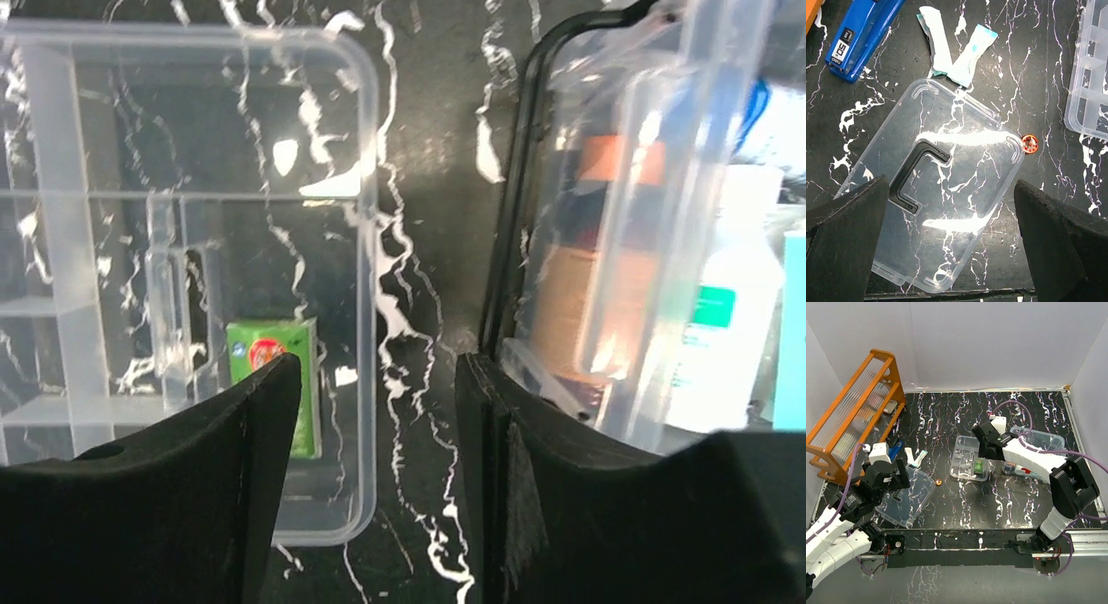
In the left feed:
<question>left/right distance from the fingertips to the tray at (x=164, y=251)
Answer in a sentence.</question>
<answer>Relative to the jaws, the side-to-side position of the tray at (x=164, y=251) is 0.093 m to the left.</answer>
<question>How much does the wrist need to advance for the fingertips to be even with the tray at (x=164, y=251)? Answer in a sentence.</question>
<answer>Measured along the approach axis, the fingertips are short of the tray at (x=164, y=251) by 0.071 m.</answer>
